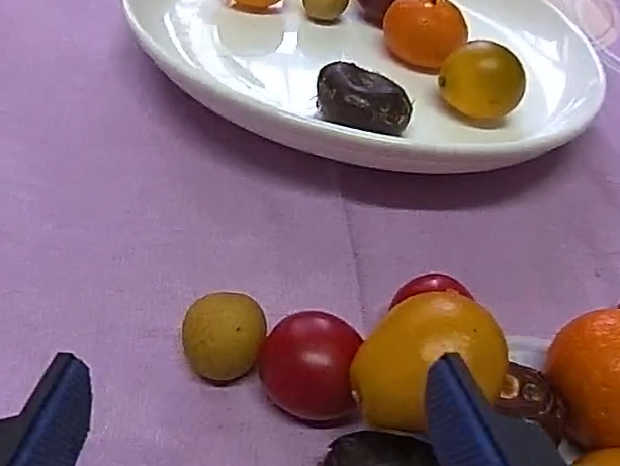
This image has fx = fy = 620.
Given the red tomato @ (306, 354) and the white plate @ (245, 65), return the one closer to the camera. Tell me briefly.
The red tomato, I think.
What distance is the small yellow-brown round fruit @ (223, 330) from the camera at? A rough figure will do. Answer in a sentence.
The depth is 18 cm.
